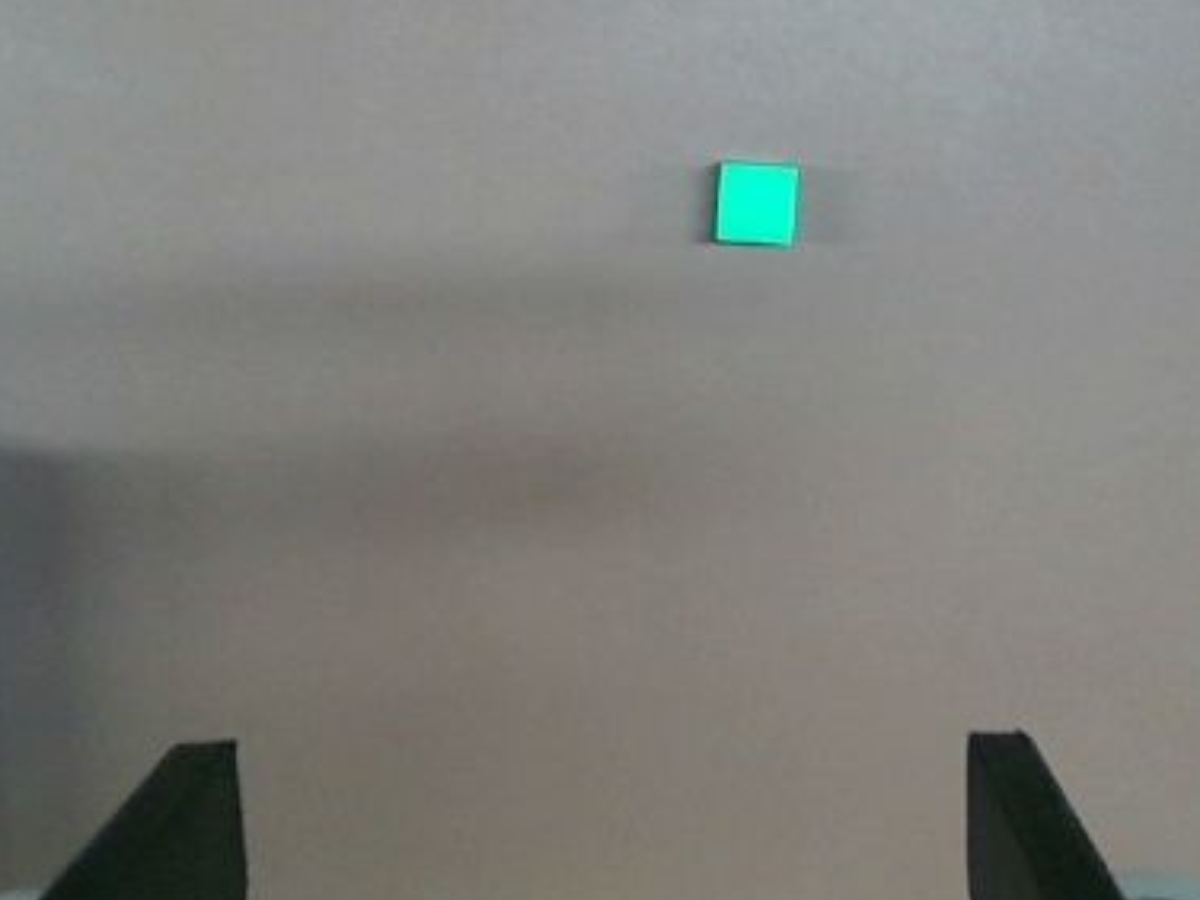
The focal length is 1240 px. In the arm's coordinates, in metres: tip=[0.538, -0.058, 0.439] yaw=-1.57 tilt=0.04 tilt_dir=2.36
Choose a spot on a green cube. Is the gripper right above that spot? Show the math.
Green cube: at (754, 193)
Going straight down, the gripper lands at: (681, 300)
Gap right in the image ≈ 0.035 m
Gap up in the image ≈ 0.053 m
Image right, in the arm's axes = (cos(yaw), sin(yaw)) = (cos(-1.57), sin(-1.57)) = (0.001, -1.000)
Image up, in the arm's axes = (-sin(yaw), cos(yaw)) = (1.000, 0.001)
Move = gap right × image right + gap up × image up = 0.035 × (0.001, -1.000) + 0.053 × (1.000, 0.001) = (0.053, -0.035) m
New position = tip + move = (0.538, -0.058) + (0.053, -0.035) = (0.591, -0.093) m
Distance to move = √(0.053² + (-0.035)²) = 0.064 m
Lined up (within 0.02 m)? 0.064 ≥ 0.02, so no
